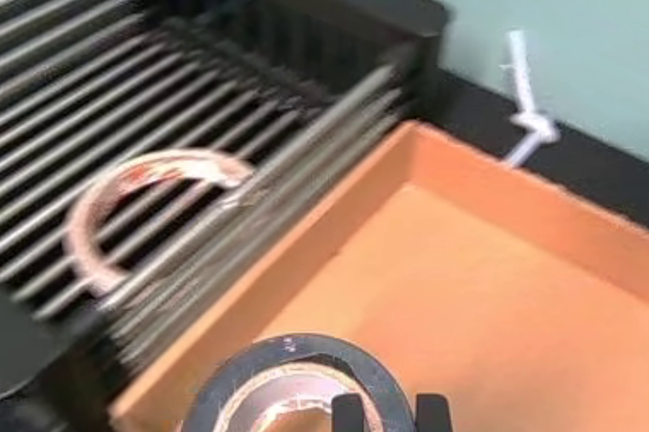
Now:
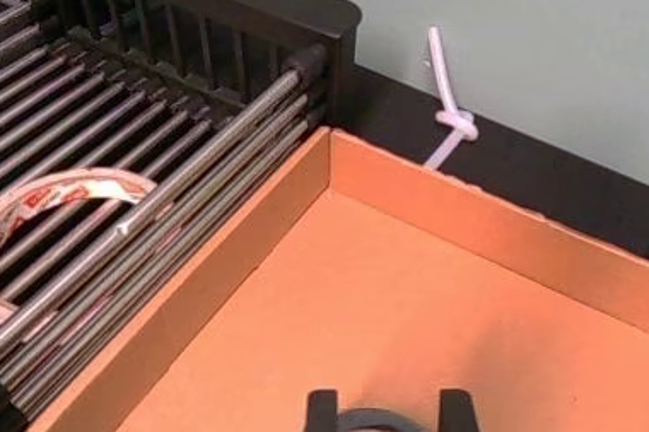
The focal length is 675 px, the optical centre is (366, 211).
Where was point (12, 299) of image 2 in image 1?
[116, 265]
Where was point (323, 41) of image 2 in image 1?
[413, 40]
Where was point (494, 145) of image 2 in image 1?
[572, 149]
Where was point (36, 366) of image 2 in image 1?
[143, 326]
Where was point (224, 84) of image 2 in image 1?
[313, 76]
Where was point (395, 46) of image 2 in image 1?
[474, 49]
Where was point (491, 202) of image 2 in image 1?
[568, 202]
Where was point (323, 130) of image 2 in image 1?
[407, 125]
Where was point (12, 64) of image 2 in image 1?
[113, 49]
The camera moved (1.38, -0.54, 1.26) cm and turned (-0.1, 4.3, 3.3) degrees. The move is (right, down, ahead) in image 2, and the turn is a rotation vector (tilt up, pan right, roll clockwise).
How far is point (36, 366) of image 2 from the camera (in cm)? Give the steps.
Match in image 1: (143, 326)
Lens distortion: small
Without the rotation = (143, 326) rotated by (0.1, -4.3, -3.3) degrees = (93, 342)
Shift in x = 93 - 36 = 57 px
Pixels from centre = 93 - 366 = -273 px
Depth = (focal length · move right - pixels from centre · move ahead) / shift = (675 · 1.38 - (-273) · 1.26) / 57 = (931.5 - (-343.98)) / 57 = 1275.48 / 57 = 22.4 cm
